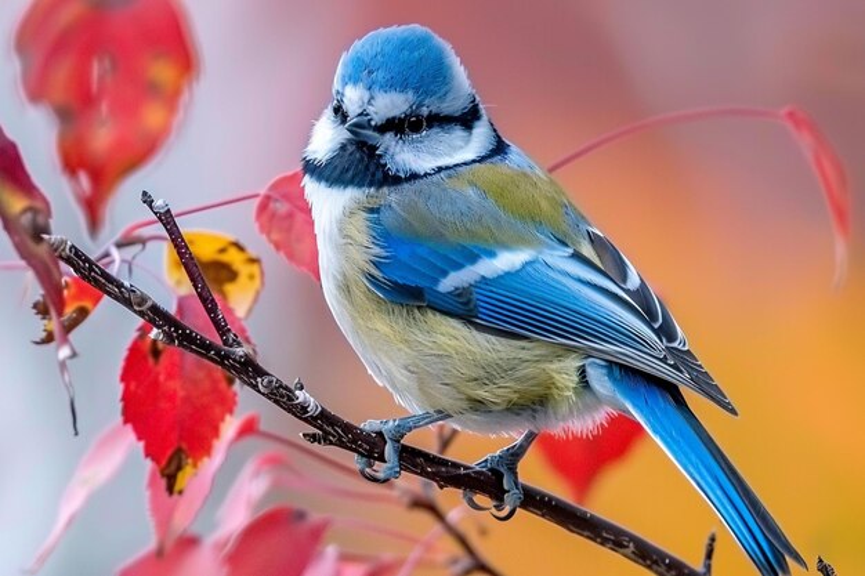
Q1. Need to know how long the red leaf at x=177, y=397 is before moving on. A rough figure will do. Write numbers in words.
A1. Thirty-one millimetres

Q2. Can you estimate how wide the red leaf at x=177, y=397 actually is? A rough figure will do. Write numbers in words.
A2. Eighteen millimetres

